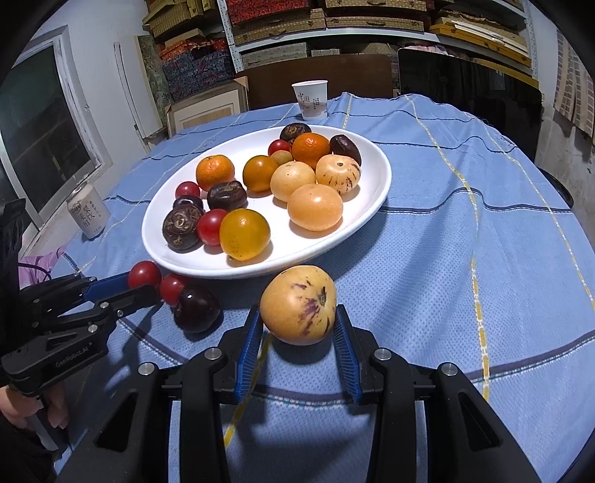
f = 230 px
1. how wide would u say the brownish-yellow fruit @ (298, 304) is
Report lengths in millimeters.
Roughly 37 millimeters.
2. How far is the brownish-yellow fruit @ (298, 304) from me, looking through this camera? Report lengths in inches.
Depth: 3.9 inches.
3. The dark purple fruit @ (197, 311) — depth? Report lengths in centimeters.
I'd say 13.1 centimeters.
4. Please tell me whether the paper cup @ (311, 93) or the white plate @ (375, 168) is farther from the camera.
The paper cup, I'd say.
